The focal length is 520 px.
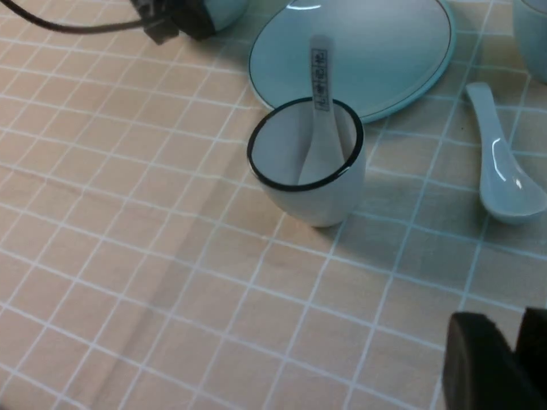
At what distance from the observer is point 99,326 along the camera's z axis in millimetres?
394

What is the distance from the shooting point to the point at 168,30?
1.657 ft

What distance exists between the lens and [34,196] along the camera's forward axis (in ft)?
1.61

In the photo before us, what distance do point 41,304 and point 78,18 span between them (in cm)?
36.9

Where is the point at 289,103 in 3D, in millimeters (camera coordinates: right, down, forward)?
(11, -69, 353)

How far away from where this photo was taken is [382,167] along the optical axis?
0.39m

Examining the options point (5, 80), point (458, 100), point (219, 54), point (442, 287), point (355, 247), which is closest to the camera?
point (442, 287)

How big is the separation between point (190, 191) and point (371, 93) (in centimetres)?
17.1

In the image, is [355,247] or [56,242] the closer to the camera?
[355,247]

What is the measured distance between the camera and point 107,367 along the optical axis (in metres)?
0.37

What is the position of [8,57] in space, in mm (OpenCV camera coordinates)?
(-307, -171, 632)

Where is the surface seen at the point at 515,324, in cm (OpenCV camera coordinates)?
(14.7, 7.3, 30.4)

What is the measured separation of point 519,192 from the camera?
0.34m

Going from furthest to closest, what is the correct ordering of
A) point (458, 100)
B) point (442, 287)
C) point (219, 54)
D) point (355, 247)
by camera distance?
point (219, 54) > point (458, 100) > point (355, 247) > point (442, 287)

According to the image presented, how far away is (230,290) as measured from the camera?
0.38 m

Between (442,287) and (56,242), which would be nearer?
(442,287)

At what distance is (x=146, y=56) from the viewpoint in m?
0.56

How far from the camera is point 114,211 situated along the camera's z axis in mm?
453

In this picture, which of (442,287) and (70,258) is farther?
(70,258)

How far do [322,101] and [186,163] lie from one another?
6.46 inches

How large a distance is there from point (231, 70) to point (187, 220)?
16.7 centimetres

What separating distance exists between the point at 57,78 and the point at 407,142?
0.39 metres

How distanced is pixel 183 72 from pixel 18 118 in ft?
0.60
